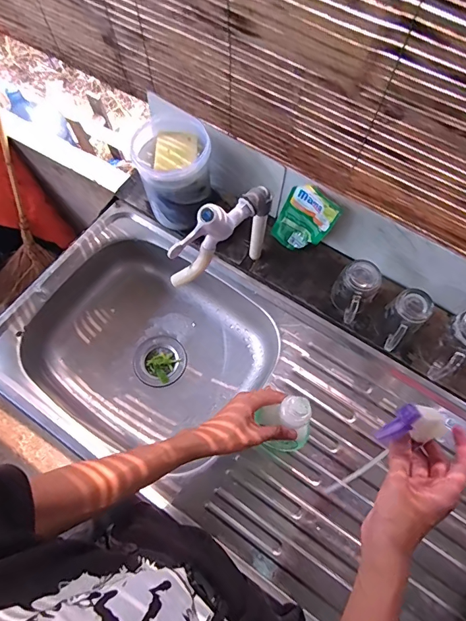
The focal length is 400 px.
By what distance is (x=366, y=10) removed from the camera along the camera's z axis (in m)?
0.52

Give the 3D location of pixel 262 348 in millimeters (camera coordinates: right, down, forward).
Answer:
(59, 78, 825)

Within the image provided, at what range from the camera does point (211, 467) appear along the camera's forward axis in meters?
0.65

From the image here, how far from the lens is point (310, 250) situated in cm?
79.4

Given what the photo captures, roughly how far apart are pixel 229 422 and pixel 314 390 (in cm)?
22.0

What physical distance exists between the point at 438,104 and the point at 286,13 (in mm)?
252

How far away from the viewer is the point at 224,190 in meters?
0.82

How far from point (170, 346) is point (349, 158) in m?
0.51

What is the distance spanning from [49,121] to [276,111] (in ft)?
4.20

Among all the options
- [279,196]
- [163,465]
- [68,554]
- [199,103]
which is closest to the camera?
[68,554]

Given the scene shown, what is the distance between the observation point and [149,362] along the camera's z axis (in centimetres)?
85.5

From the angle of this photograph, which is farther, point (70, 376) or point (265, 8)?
point (70, 376)

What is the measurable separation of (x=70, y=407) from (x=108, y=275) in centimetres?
28.0

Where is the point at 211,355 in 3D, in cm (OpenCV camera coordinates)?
(-4.5, 9.6, 85.0)

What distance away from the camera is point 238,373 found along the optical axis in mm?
820

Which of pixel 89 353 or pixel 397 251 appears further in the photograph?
pixel 89 353

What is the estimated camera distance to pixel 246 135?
86.2 cm

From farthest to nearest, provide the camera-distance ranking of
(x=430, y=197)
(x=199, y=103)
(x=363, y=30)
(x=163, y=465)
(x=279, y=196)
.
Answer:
(x=199, y=103)
(x=279, y=196)
(x=430, y=197)
(x=363, y=30)
(x=163, y=465)

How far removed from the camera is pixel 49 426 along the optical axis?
0.67 metres

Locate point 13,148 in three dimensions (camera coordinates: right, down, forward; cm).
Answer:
(-68.1, -50.1, 125.2)

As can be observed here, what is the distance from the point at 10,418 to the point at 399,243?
4.907 ft

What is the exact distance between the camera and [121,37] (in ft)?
2.76
